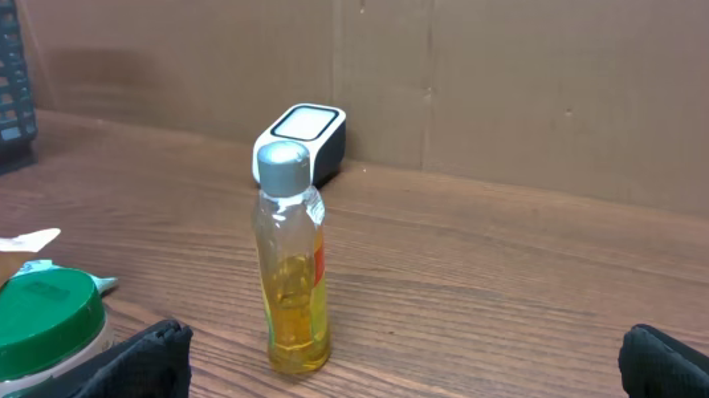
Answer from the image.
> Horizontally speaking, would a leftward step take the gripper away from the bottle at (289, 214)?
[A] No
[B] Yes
A
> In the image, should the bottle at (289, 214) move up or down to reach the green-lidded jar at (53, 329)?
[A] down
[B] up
A
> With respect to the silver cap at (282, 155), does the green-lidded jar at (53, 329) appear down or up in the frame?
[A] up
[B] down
B
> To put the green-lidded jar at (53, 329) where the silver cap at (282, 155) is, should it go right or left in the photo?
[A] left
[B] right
B
